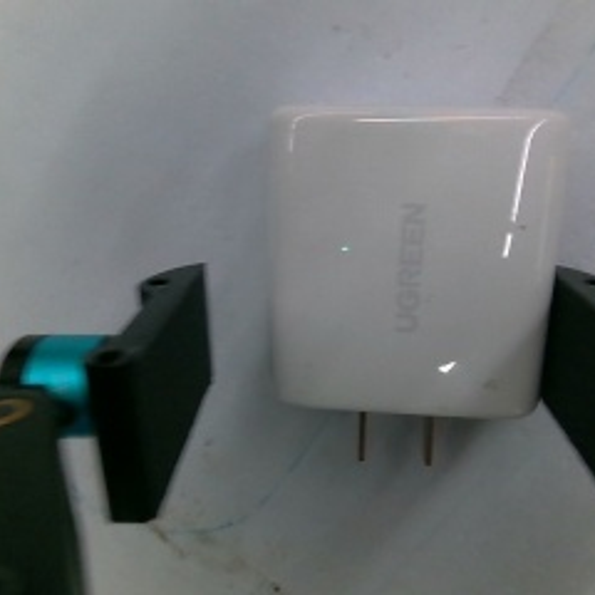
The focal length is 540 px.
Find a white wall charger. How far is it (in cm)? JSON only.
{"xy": [420, 192], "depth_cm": 8.0}
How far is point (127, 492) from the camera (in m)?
0.071
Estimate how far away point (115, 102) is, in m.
0.109
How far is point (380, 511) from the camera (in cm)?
12.3
